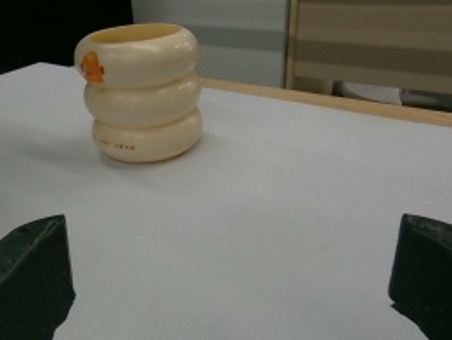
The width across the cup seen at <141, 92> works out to 9.6 cm.
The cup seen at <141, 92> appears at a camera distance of 29.3 cm.
